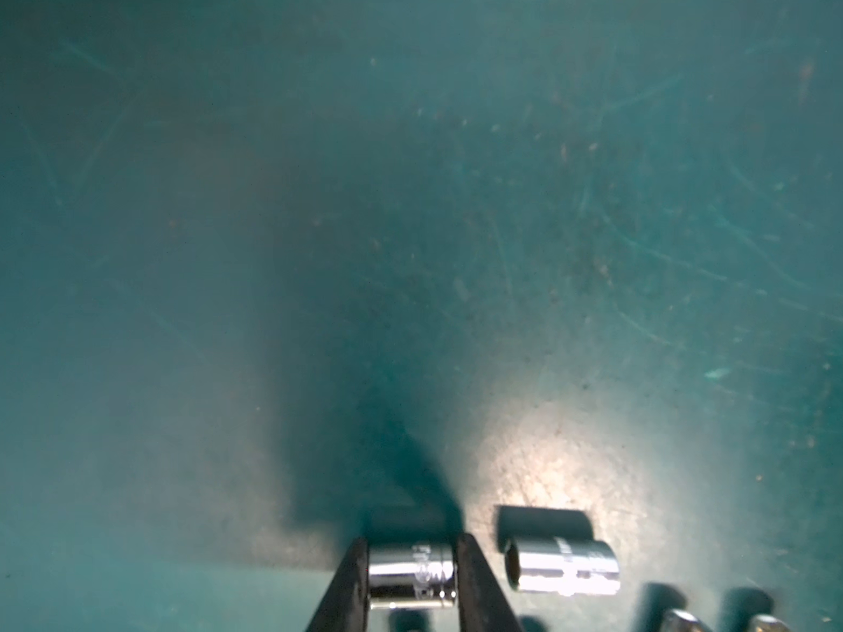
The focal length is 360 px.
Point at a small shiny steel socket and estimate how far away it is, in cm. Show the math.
Pixel: (550, 565)
Edge pixels: (506, 566), (618, 566)
Size in pixels = 618 - 506 = 112 px
True size ≈ 2.9 cm
Depth = focal length · true size / size in pixels = 360 · 2.9 / 112 = 9.3 cm
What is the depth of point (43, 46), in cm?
6.9
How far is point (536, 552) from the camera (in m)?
0.091
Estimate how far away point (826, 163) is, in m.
0.078
